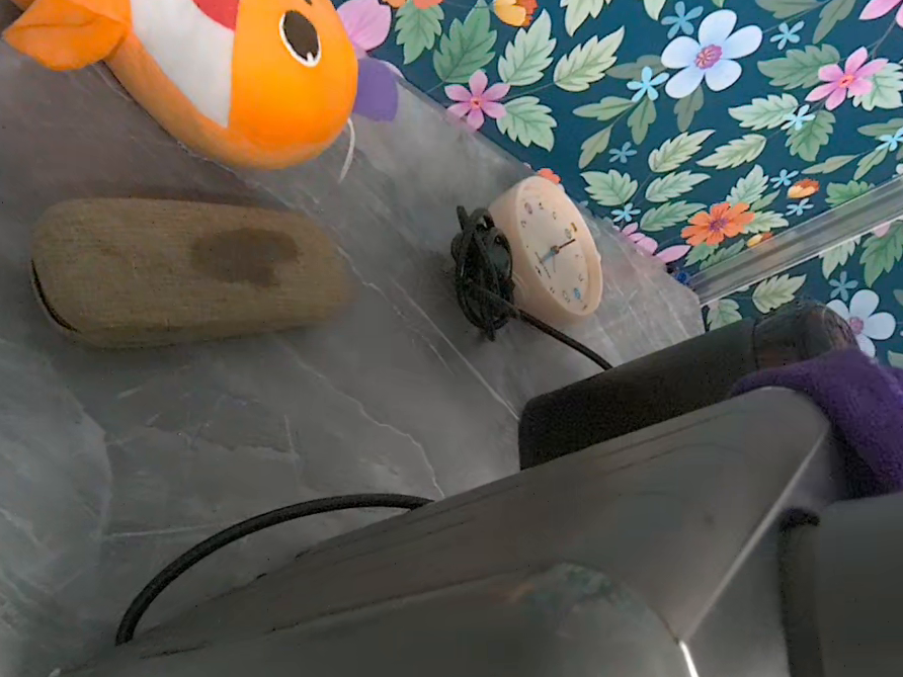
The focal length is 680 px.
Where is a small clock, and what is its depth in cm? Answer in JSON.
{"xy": [536, 215], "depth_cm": 59.8}
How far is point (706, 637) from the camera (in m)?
0.106
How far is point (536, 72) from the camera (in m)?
0.598
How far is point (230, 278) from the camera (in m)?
0.339
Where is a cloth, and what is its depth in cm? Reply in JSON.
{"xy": [873, 396], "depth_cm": 19.0}
